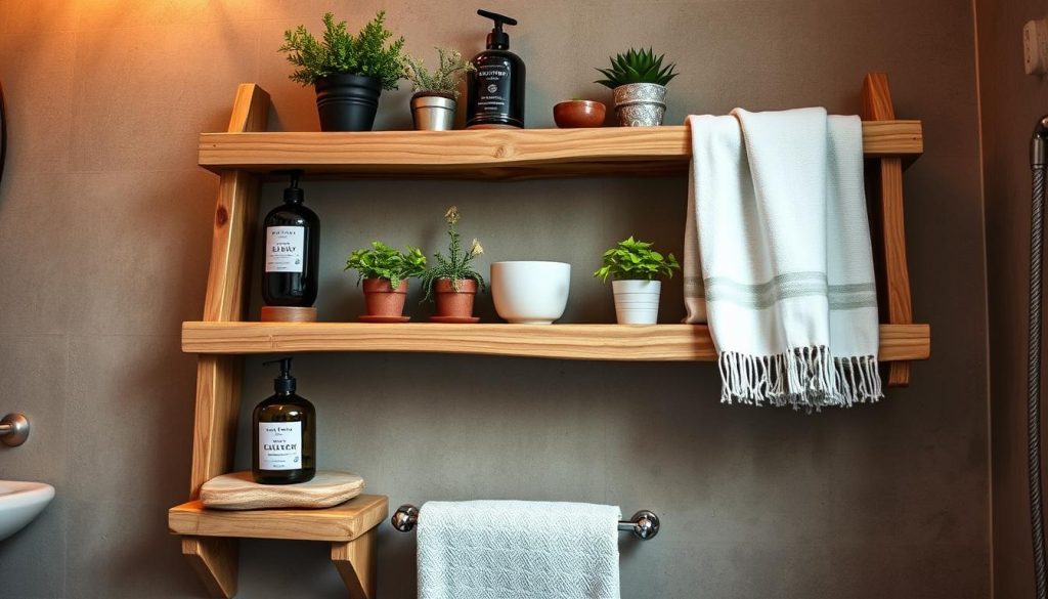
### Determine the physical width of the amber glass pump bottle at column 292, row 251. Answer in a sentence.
For the amber glass pump bottle at column 292, row 251, the width is 0.08 meters.

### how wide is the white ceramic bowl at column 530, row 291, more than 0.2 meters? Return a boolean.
False

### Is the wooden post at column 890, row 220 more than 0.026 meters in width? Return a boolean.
True

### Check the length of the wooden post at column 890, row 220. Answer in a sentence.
The estimate for the length of the wooden post at column 890, row 220 is 0.47 meters.

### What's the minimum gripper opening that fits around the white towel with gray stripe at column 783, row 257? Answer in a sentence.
From the image, the width of the white towel with gray stripe at column 783, row 257 is estimated at 0.28 meters.

